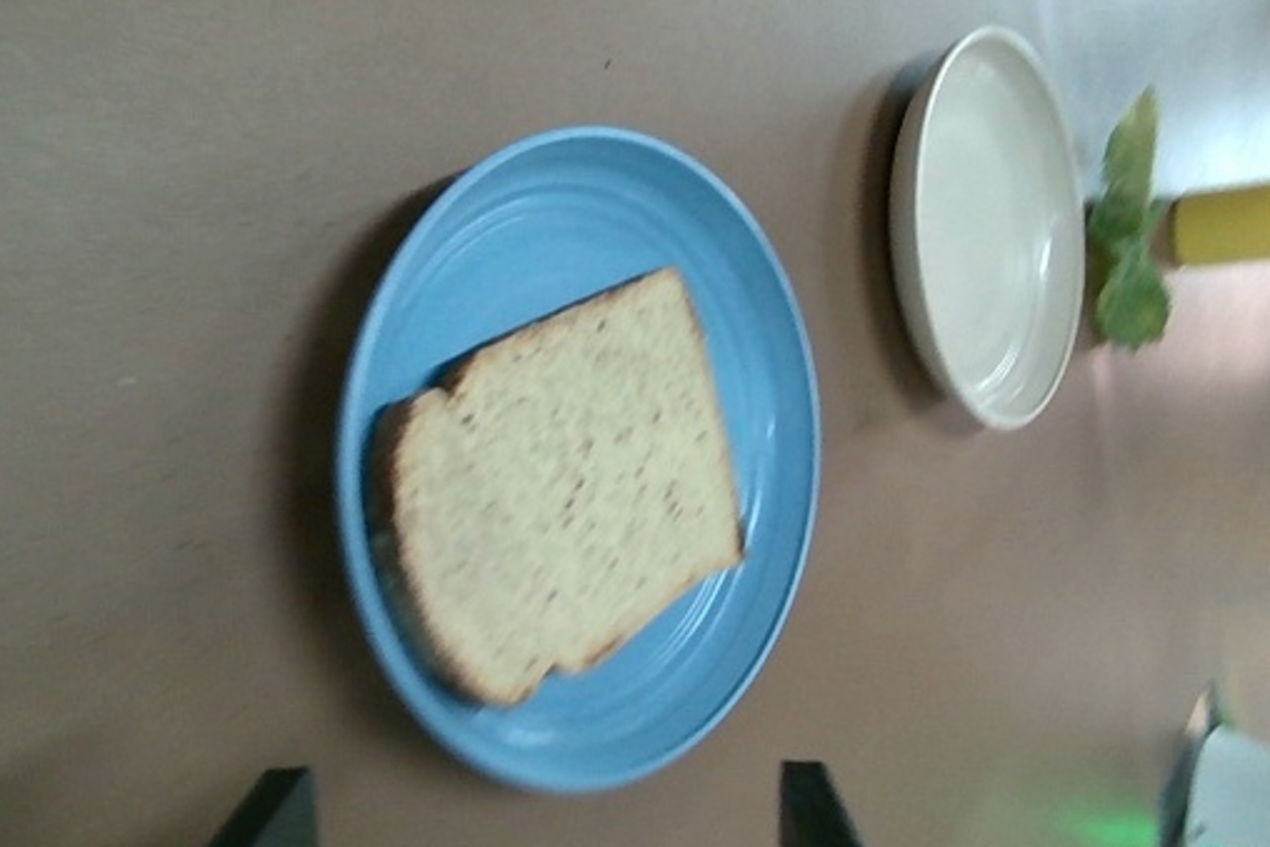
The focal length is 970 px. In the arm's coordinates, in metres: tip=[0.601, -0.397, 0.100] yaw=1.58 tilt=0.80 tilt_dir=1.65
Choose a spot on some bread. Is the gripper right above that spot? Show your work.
Bread: at (551, 488)
Spot straight below the gripper: (255, 676)
Gap right in the image ≈ 0.086 m
Gap up in the image ≈ 0.041 m
Image right, in the arm's axes = (cos(yaw), sin(yaw)) = (cos(1.58), sin(1.58)) = (-0.009, 1.000)
Image up, in the arm's axes = (-sin(yaw), cos(yaw)) = (-1.000, -0.009)
Move = gap right · image right + gap up · image up = 0.086 · (-0.009, 1.000) + 0.041 · (-1.000, -0.009) = (-0.042, 0.086) m
Goal = tip + move = (0.601, -0.397) + (-0.042, 0.086) = (0.559, -0.311) m
Length of the move = √((-0.042)² + 0.086²) = 0.096 m
Lined up (within 0.02 m)? 0.096 ≥ 0.02, so no
